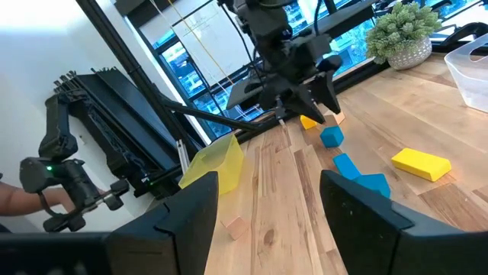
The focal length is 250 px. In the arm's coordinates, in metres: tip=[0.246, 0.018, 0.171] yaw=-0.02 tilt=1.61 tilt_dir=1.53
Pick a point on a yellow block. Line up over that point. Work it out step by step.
Yellow block: at (429, 166)
Spot straight below the gripper: below the image
Error right in the image: about 0.146 m
Error up in the image: about 0.176 m
Image right, in the arm's axes = (cos(yaw), sin(yaw)) = (cos(-0.02), sin(-0.02)) = (1.000, -0.020)
Image up, in the arm's axes = (-sin(yaw), cos(yaw)) = (0.020, 1.000)
Move = error right * image right + error up * image up = 0.146 * (1.000, -0.020) + 0.176 * (0.020, 1.000) = (0.150, 0.173) m
Goal = tip + move = (0.246, 0.018) + (0.150, 0.173) = (0.396, 0.191) m
Distance to move = sqrt(0.150^2 + 0.173^2) = 0.229 m
Already lined up (within 0.02 m)? 0.229 >= 0.02, so no
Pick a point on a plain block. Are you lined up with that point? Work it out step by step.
Plain block: at (348, 170)
Spot straight below the gripper: below the image
Error right in the image: about 0.067 m
Error up in the image: about 0.242 m
Image right, in the arm's axes = (cos(yaw), sin(yaw)) = (cos(-0.02), sin(-0.02)) = (1.000, -0.020)
Image up, in the arm's axes = (-sin(yaw), cos(yaw)) = (0.020, 1.000)
Move = error right * image right + error up * image up = 0.067 * (1.000, -0.020) + 0.242 * (0.020, 1.000) = (0.072, 0.241) m
Goal = tip + move = (0.246, 0.018) + (0.072, 0.241) = (0.318, 0.259) m
Distance to move = sqrt(0.072^2 + 0.241^2) = 0.252 m
Lined up (within 0.02 m)? 0.252 >= 0.02, so no
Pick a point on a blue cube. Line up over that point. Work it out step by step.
Blue cube: at (331, 136)
Spot straight below the gripper: below the image
Error right in the image: about 0.082 m
Error up in the image: about 0.350 m
Image right, in the arm's axes = (cos(yaw), sin(yaw)) = (cos(-0.02), sin(-0.02)) = (1.000, -0.020)
Image up, in the arm's axes = (-sin(yaw), cos(yaw)) = (0.020, 1.000)
Move = error right * image right + error up * image up = 0.082 * (1.000, -0.020) + 0.350 * (0.020, 1.000) = (0.089, 0.348) m
Goal = tip + move = (0.246, 0.018) + (0.089, 0.348) = (0.335, 0.366) m
Distance to move = sqrt(0.089^2 + 0.348^2) = 0.359 m
Already lined up (within 0.02 m)? 0.359 >= 0.02, so no
